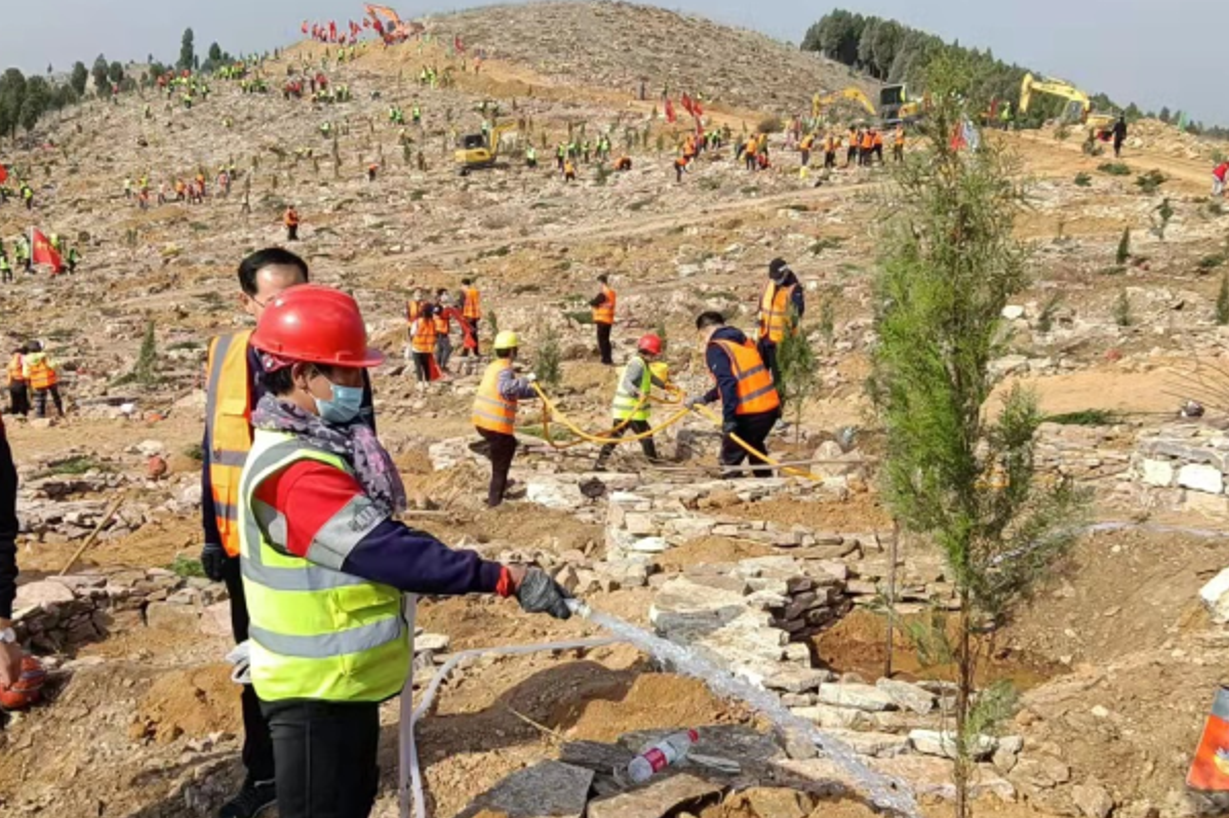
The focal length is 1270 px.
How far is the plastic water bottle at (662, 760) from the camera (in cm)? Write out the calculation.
Edge pixels: (625, 774), (699, 737)
Real size ≈ 31.4 cm
Size in the image = √((699 - 625)² + (774 - 737)²) = 83 px
Distance from the camera = focal length · real size / size in the image = 1270 · 31.4 / 83 = 480.5 cm
